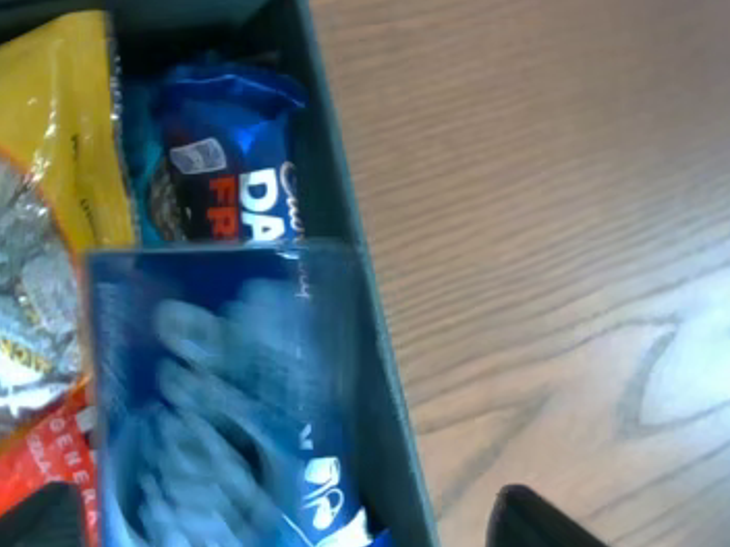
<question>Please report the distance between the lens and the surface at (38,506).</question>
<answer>approximately 0.078 m</answer>
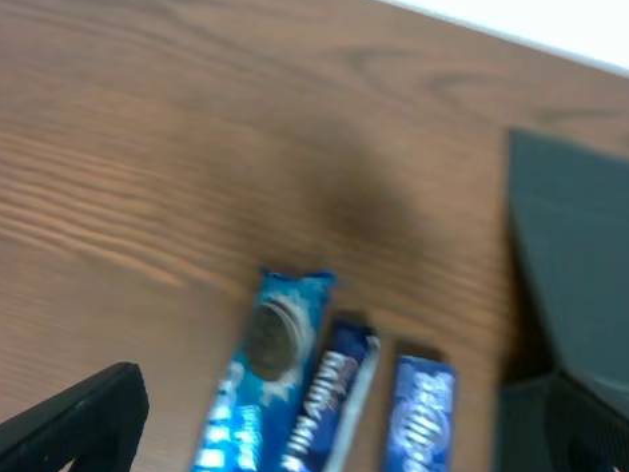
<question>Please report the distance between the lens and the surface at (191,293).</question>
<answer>approximately 0.304 m</answer>
